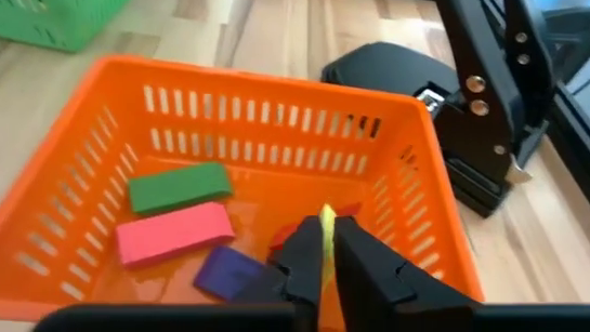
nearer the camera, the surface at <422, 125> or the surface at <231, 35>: The surface at <422, 125>
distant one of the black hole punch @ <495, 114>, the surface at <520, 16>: The surface at <520, 16>
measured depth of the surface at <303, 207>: 188 mm
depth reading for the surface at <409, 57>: 270 mm
